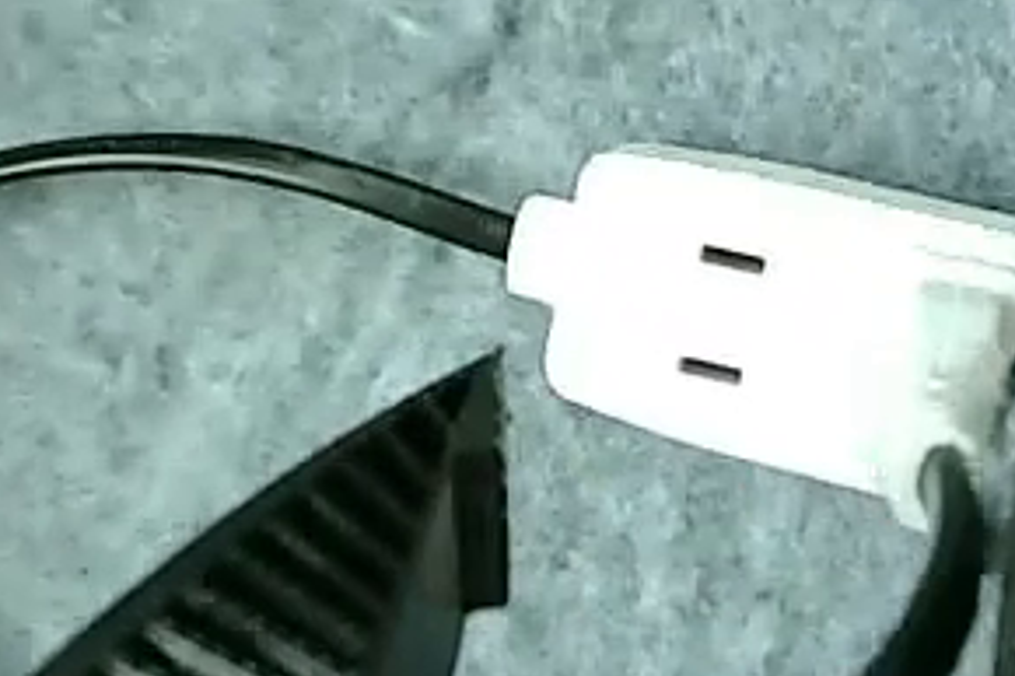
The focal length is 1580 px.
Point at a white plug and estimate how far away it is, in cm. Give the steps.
Location: (789, 320)
Edges: (714, 450), (814, 173)
Apparent span = √((814 − 714)² + (450 − 173)²) = 294 px
Real span ≈ 3.1 cm
Depth = focal length × real span / apparent span = 1580 × 3.1 / 294 = 16.7 cm
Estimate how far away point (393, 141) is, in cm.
19.1
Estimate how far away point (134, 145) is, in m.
0.20
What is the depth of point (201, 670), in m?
0.09
